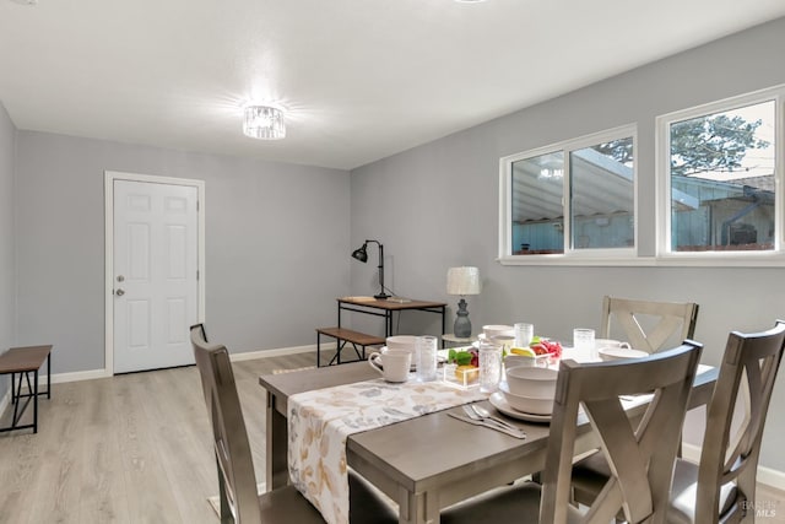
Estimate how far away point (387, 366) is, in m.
1.473
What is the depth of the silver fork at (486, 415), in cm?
118.7
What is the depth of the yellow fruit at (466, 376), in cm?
150.9
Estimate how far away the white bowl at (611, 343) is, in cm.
195.3
